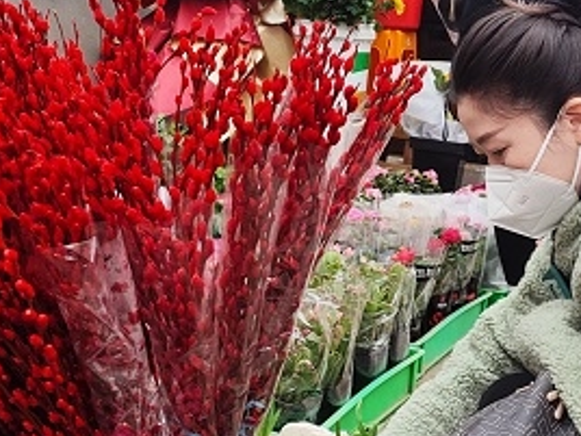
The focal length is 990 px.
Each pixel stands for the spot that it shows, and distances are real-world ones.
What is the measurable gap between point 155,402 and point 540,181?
2.36 ft

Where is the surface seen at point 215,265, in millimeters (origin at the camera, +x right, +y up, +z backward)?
(-91, -58, -1224)

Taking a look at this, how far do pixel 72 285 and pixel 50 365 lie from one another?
15 centimetres

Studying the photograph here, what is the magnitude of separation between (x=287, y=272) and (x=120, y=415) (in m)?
0.28

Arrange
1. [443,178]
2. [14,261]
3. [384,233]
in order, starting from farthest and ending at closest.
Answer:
[443,178]
[384,233]
[14,261]

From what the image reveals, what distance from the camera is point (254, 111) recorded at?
117cm

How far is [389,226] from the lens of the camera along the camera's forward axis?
10.7 feet

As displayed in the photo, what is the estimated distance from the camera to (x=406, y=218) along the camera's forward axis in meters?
3.30

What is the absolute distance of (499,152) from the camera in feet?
5.24

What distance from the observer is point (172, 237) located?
1151mm

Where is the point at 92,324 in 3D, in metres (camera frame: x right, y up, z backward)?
(-0.23, -0.12, -1.15)

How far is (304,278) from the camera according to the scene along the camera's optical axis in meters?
1.34

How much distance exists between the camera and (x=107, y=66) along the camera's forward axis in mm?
1165

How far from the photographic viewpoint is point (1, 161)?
3.64 feet

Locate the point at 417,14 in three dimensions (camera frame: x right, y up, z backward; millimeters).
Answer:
(605, 972, -4646)

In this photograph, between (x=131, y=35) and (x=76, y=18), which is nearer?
(x=131, y=35)

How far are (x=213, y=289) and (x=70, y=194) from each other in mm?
225

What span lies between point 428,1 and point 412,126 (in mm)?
629

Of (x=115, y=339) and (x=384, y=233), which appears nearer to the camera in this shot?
(x=115, y=339)

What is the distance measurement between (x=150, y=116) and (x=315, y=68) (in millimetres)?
241

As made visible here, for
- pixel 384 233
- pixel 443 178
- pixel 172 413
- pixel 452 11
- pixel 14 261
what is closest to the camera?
pixel 14 261

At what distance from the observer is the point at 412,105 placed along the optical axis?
4518 millimetres

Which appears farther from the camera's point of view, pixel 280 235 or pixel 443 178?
pixel 443 178
